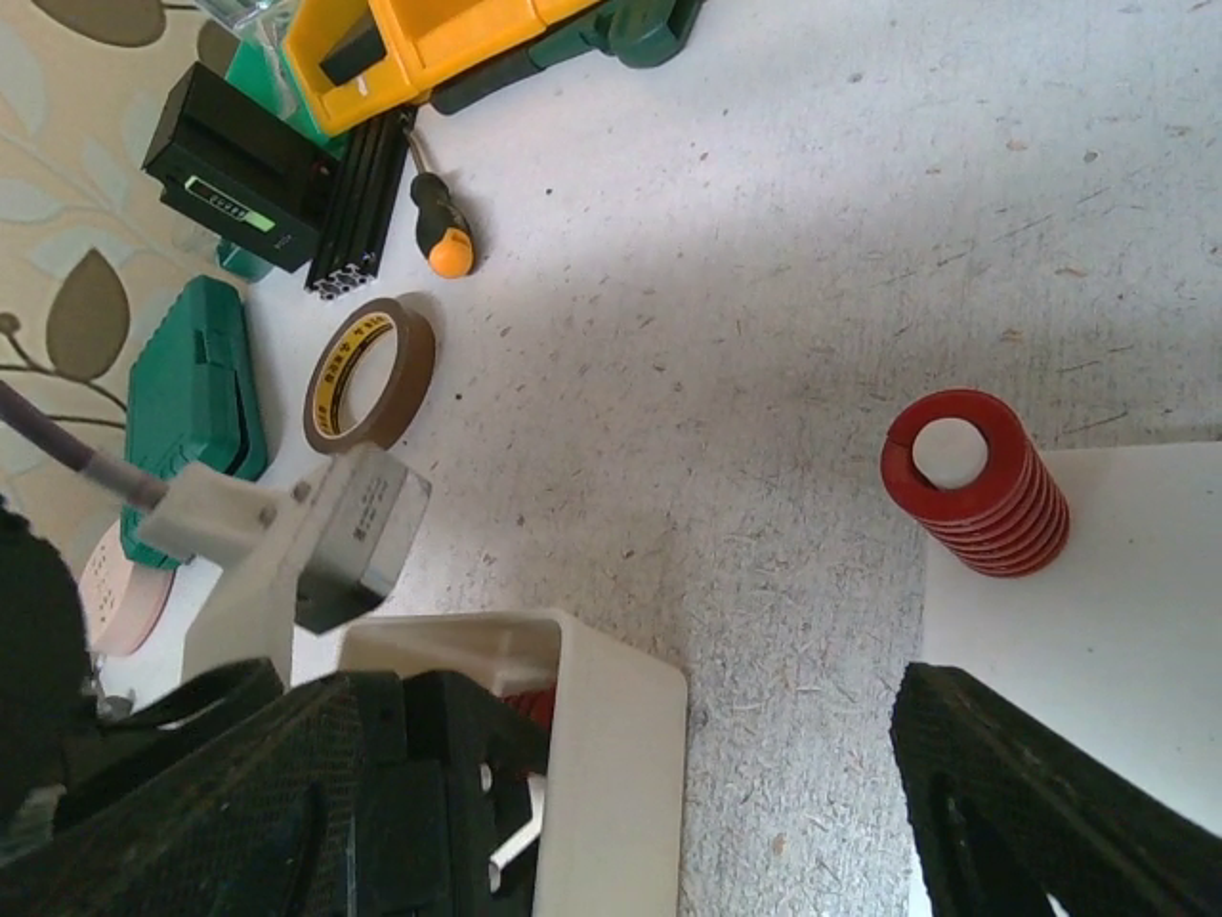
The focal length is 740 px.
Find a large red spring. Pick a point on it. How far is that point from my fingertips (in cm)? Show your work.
Where the fingertips would meet: at (612, 711), depth ≈ 9.6 cm
Large red spring: at (965, 472), depth ≈ 15.2 cm
Forward = object depth − fingertip depth = 15.2 − 9.6 = 5.6 cm
Right of the fingertips ≈ 7.3 cm
Down from the fingertips ≈ -2.9 cm
Straight-line distance = √(forward² + right² + down²) = √(5.6² + 7.3² + (-2.9)²) = 9.6 cm
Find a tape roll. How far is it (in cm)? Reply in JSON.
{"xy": [384, 319], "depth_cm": 44.3}
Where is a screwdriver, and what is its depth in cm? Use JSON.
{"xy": [443, 230], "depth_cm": 40.7}
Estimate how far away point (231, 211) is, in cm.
52.6
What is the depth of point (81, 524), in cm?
62.0
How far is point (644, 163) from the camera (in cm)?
35.9
